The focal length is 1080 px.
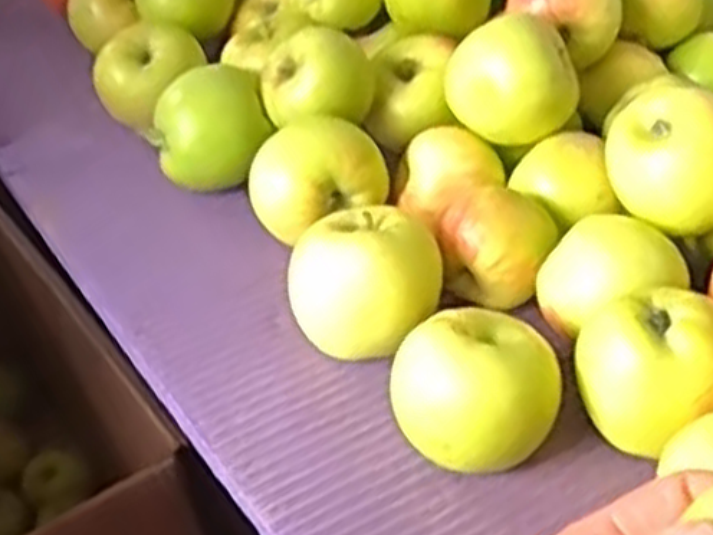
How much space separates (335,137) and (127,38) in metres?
0.166

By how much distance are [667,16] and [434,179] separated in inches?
6.87

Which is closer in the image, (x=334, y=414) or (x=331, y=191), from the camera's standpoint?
(x=334, y=414)

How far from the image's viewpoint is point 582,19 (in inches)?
21.86

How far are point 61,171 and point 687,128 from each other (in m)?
0.352

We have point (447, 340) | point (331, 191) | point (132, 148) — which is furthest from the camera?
point (132, 148)

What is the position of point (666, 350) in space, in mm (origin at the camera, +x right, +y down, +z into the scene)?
(117, 31, 408)

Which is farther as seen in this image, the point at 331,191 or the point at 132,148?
the point at 132,148

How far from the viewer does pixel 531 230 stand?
19.05 inches

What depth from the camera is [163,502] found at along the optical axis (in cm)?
67.3

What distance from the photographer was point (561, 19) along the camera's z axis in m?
0.559

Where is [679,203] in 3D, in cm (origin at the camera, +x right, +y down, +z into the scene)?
(14.0, -2.8, 46.8)

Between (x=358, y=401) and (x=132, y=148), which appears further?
(x=132, y=148)

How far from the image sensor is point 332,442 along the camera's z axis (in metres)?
0.453

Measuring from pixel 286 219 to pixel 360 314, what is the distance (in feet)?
0.337

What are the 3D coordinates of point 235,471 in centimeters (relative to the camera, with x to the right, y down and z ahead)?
(-5.0, 8.4, 44.4)

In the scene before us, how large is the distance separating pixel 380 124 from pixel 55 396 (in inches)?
19.18

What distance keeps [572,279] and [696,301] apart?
61 millimetres

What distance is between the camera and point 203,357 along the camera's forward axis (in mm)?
507

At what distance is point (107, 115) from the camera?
2.102ft

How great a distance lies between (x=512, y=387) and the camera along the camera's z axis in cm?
41.2

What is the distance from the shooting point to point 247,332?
0.514 metres

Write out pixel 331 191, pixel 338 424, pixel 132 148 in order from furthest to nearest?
pixel 132 148
pixel 331 191
pixel 338 424
